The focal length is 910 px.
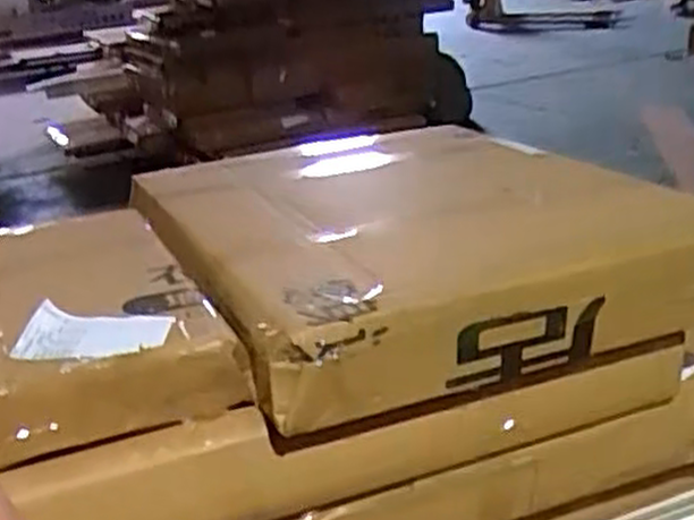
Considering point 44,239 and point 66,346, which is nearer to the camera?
point 66,346

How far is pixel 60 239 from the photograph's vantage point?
1.082 metres

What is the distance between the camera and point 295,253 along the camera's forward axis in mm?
1005

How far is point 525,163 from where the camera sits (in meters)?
1.184

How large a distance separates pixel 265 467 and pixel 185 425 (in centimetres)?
8.0

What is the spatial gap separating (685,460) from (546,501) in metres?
0.169

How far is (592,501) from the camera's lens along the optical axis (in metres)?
0.981

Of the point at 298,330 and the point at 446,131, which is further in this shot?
the point at 446,131

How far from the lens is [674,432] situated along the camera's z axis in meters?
0.954

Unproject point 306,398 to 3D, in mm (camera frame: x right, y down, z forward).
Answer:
(-34, 116, 759)

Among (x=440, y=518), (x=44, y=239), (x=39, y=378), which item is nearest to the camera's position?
(x=39, y=378)

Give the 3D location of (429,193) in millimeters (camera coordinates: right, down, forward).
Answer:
(104, -85, 1163)

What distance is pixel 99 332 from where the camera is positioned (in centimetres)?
80.9

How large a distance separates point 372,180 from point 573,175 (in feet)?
0.835

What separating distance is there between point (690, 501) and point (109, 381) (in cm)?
73.0

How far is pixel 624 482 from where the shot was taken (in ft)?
3.183

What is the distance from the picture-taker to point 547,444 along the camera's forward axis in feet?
2.995

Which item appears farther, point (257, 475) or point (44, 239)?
point (44, 239)

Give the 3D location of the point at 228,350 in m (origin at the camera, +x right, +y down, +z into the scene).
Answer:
(-0.103, 0.079, 0.782)

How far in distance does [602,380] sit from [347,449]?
0.266 m

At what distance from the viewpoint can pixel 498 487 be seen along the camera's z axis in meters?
0.903

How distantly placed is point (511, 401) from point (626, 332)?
126mm

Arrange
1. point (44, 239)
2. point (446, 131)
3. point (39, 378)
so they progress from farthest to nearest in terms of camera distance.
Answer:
point (446, 131)
point (44, 239)
point (39, 378)
